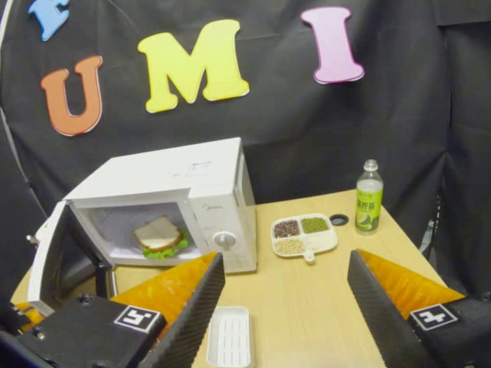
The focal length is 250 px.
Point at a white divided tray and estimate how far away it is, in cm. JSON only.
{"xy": [317, 241], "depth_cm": 56.1}
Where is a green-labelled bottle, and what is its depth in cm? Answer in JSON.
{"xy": [370, 182], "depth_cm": 50.5}
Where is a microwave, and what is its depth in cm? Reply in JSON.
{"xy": [182, 182], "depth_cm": 44.1}
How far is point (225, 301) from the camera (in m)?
0.42
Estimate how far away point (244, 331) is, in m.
0.34
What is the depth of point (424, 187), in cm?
87.1
